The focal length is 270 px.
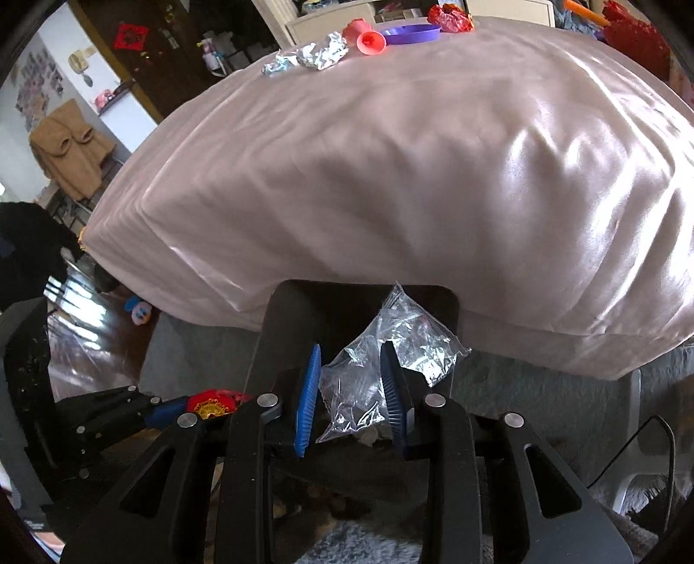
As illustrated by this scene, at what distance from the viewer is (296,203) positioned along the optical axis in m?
0.150

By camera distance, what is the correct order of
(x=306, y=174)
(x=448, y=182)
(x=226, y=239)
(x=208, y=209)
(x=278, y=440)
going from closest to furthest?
1. (x=278, y=440)
2. (x=448, y=182)
3. (x=306, y=174)
4. (x=208, y=209)
5. (x=226, y=239)

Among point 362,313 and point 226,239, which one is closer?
point 226,239

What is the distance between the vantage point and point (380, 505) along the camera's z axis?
0.315 meters

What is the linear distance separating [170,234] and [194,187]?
0.091 m

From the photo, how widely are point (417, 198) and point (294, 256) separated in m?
0.122

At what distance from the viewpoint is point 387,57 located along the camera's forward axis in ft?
0.567

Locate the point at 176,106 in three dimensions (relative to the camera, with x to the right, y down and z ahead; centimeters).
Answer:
(-144.2, -152.3, 153.2)

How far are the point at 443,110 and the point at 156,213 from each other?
0.238 metres

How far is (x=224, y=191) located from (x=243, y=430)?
0.475 feet

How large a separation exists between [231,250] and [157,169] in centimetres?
15.4

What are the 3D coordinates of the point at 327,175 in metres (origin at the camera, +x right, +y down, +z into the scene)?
(-0.010, -0.055, 0.127)

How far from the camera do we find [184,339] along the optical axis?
0.612 metres

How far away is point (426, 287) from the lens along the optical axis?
22.6cm

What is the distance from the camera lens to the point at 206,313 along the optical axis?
0.404 metres

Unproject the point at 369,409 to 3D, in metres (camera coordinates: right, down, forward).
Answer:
(0.013, 0.069, 0.139)

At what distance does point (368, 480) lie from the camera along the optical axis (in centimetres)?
33.6

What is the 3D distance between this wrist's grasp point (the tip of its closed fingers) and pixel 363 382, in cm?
2.9

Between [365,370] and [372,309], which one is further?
[372,309]

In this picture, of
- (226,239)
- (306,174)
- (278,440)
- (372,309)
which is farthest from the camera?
(372,309)

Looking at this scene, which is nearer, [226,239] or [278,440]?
[278,440]

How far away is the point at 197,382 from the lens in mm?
537

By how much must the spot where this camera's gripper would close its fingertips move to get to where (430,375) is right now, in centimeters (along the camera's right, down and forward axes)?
(4.9, 1.6, 1.8)

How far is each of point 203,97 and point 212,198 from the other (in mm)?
511

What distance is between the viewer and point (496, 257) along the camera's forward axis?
0.138 m

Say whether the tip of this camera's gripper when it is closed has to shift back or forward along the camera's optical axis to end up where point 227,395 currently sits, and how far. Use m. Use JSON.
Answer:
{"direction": "forward", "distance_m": 0.025}

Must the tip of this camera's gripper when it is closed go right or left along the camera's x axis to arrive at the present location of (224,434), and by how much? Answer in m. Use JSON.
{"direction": "left", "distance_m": 0.039}
